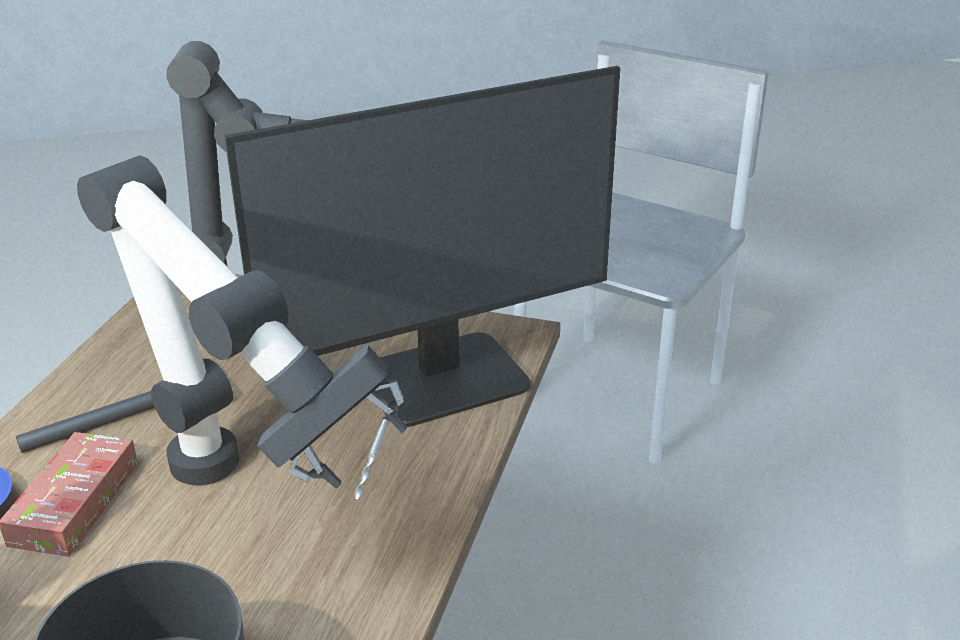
**Which sits closer to the camera, the spot at pixel <137, 549> or the spot at pixel <559, 298>, in this frame?**
spot at pixel <137, 549>

**Depth reading at the monitor at pixel <432, 224>? Measure in metres. Digits only.**
1.46

**For this image, determine the depth of the box at pixel <69, 494>. Measure in metres. Digits only.**
1.34

**What is the depth value of the spot at pixel <531, 225>? Measure in metres. Digits only.**
1.54

**Estimate the real-world distance between the monitor at pixel <432, 224> and the spot at pixel <559, 298>. Measure in metres. Digits only.**
1.80

